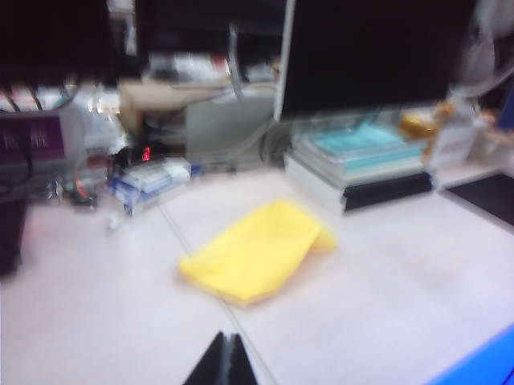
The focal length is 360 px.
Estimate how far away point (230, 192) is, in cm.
75.8
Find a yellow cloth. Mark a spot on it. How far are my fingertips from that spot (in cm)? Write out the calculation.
Where the fingertips would meet: at (228, 339), depth: about 9.5 cm
Yellow cloth: at (245, 265), depth: about 51.2 cm
Forward = object depth - fingertip depth = 51.2 - 9.5 = 41.7 cm
Right of the fingertips: about -1.7 cm
Down from the fingertips: about 6.3 cm
Total distance = sqrt(forward^2 + right^2 + down^2) = sqrt(41.7^2 + (-1.7)^2 + 6.3^2) = 42.2 cm
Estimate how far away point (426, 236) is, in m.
0.698
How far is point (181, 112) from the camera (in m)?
0.808
